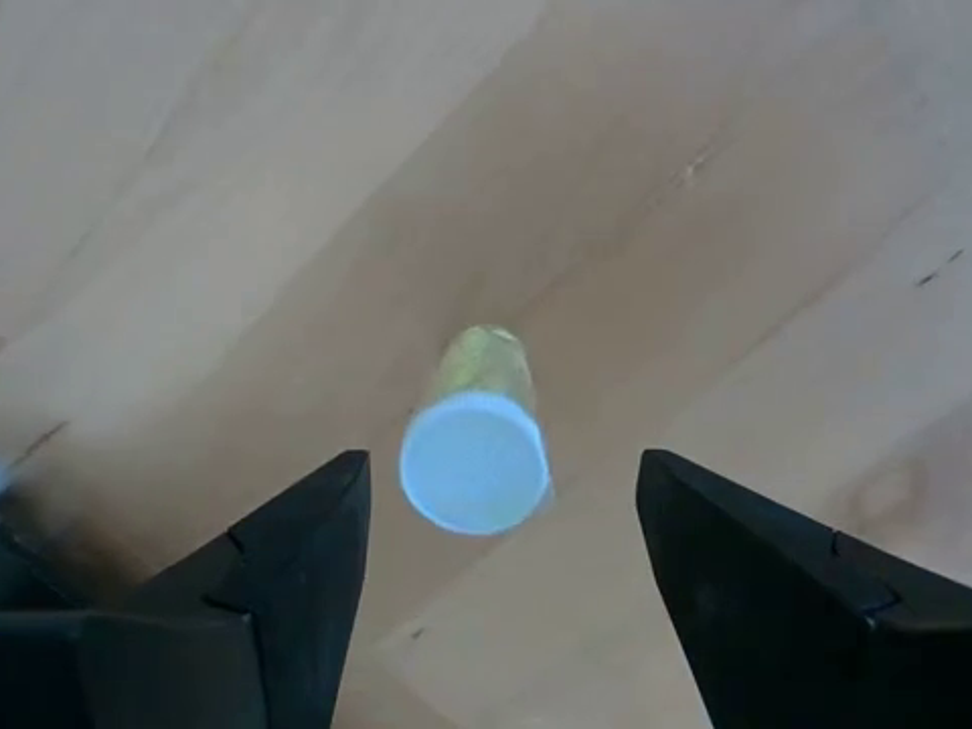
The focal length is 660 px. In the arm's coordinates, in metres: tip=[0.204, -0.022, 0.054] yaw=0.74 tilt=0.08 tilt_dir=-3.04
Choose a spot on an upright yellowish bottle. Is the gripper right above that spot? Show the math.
Upright yellowish bottle: pixel (476, 448)
Where the gripper would land: (501, 460)
Offset right in the picture ≈ -0.004 m
Offset up in the picture ≈ 0.001 m
Picture right, in the arm's axes = (cos(yaw), sin(yaw)) = (cos(0.74), sin(0.74)) = (0.738, 0.674)
Picture up, in the arm's axes = (-sin(yaw), cos(yaw)) = (-0.674, 0.738)
Move = offset right × picture right + offset up × picture up = -0.004 × (0.738, 0.674) + 0.001 × (-0.674, 0.738) = (-0.004, -0.002) m
Goal = tip + move = (0.204, -0.022) + (-0.004, -0.002) = (0.200, -0.024) m
Distance to move = √((-0.004)² + (-0.002)²) = 0.004 m
Lined up (within 0.02 m)? 0.004 < 0.02, so yes
